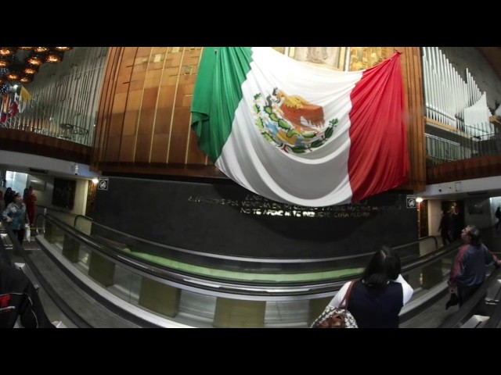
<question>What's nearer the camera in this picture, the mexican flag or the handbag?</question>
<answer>handbag</answer>
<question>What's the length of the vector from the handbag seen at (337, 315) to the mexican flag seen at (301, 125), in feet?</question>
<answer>11.5</answer>
